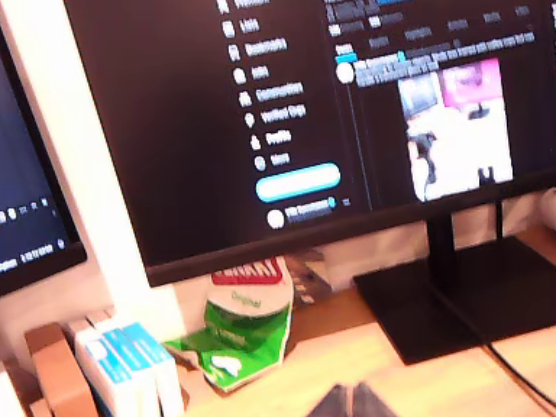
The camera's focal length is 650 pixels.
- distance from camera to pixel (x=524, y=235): 708 millimeters
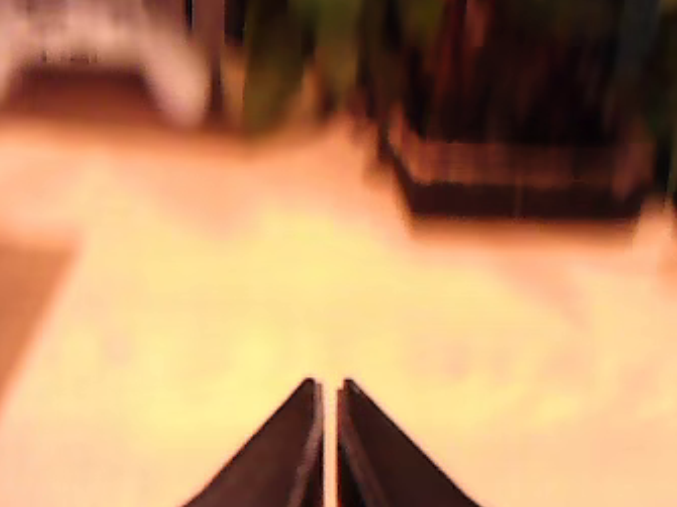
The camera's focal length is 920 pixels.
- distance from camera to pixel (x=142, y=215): 449 millimeters
